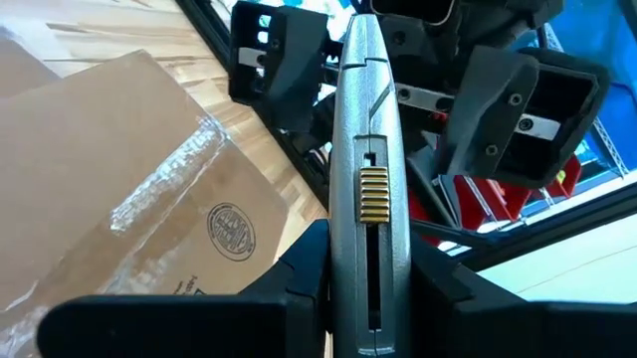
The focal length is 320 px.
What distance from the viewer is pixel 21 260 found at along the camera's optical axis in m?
0.153

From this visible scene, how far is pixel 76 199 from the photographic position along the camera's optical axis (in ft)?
0.611

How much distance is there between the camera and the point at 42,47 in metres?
0.316

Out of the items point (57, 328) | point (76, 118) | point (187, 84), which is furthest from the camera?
point (187, 84)

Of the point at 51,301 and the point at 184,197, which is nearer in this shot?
the point at 51,301

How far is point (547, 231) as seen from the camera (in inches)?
21.01

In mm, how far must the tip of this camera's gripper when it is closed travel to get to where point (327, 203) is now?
519

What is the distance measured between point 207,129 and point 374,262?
0.279m

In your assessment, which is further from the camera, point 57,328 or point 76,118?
point 76,118

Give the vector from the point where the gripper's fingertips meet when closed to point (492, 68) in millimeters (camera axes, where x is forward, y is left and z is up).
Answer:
(39, -69, 72)

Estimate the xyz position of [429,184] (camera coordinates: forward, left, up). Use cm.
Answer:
(109.8, -36.9, -0.9)

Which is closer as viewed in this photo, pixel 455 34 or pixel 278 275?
pixel 278 275

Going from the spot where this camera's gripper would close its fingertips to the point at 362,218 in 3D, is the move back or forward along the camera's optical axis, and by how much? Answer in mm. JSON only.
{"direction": "back", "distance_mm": 32}

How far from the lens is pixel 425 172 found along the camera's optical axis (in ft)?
3.683

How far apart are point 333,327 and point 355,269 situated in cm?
1.5

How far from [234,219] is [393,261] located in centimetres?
23.6

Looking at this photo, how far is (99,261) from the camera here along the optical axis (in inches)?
7.15

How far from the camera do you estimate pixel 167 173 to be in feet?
0.824

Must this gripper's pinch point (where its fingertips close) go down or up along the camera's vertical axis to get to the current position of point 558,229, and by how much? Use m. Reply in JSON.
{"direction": "down", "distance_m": 0.060}

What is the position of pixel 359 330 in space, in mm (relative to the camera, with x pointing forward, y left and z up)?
(71, -9, -33)

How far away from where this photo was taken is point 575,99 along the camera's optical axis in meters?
0.157

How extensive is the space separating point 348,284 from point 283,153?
551mm

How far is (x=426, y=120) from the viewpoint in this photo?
18.3cm

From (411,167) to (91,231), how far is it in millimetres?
986

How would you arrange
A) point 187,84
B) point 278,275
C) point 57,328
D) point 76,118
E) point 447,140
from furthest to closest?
point 187,84 → point 76,118 → point 447,140 → point 278,275 → point 57,328

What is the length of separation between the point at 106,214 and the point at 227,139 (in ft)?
0.509

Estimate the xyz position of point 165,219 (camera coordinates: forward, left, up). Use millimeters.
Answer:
(231, 112, -27)
